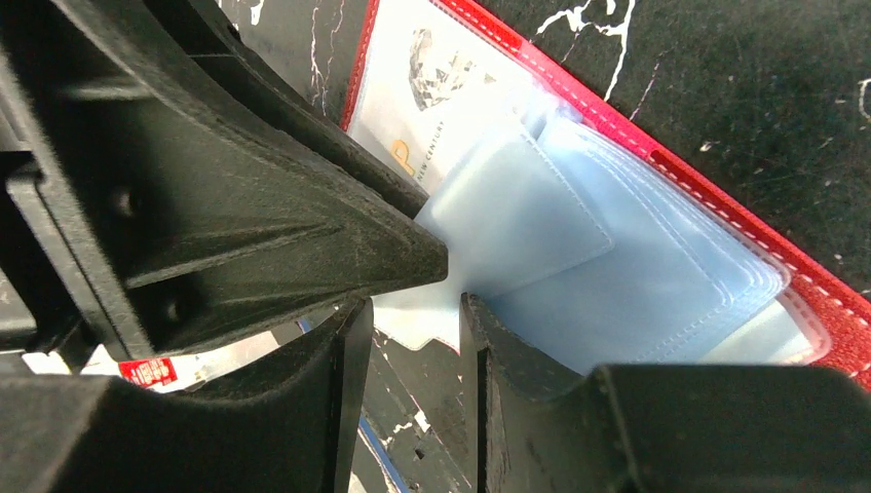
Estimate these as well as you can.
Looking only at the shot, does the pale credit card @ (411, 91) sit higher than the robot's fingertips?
Yes.
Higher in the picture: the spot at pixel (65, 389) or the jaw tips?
The jaw tips are higher in the picture.
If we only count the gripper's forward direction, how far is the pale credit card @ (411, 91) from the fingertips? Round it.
That'd be 0.05 meters.
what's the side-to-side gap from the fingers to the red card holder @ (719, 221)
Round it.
Estimate: 0.07 meters to the right.
